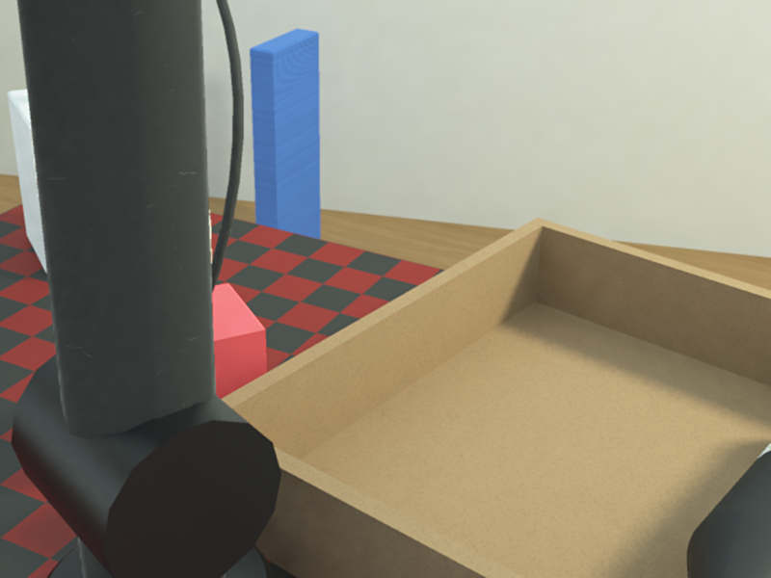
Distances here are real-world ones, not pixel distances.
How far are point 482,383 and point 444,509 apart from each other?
0.156 meters

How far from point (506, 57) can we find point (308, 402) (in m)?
2.366

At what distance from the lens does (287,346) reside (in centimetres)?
92.0

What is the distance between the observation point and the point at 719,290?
2.864ft

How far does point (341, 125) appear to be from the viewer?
10.472 feet

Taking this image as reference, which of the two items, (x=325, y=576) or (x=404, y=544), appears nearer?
(x=404, y=544)

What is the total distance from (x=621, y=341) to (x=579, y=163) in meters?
2.216

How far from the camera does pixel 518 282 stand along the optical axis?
95.5 cm

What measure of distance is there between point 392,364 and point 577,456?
0.149 metres

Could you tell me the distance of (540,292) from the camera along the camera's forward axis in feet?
3.227

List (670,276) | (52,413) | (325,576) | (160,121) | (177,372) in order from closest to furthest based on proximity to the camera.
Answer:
(160,121) → (177,372) → (52,413) → (325,576) → (670,276)

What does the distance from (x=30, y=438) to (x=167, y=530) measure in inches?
3.57

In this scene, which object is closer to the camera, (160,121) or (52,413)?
(160,121)

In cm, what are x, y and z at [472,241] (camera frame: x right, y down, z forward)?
(24.1, -13.2, 314.5)

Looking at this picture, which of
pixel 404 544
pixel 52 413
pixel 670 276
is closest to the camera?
pixel 52 413

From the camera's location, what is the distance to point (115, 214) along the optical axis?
0.481 metres

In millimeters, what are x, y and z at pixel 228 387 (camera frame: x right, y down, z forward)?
(-103, 65, 749)

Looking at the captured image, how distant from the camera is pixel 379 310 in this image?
82.0 cm

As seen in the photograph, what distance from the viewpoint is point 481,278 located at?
0.903 metres

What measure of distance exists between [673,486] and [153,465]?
1.273 feet

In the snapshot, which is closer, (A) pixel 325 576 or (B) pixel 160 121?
(B) pixel 160 121

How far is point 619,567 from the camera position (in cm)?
68.8

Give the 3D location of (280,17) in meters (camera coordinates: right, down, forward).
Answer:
(-0.283, -0.735, 3.089)
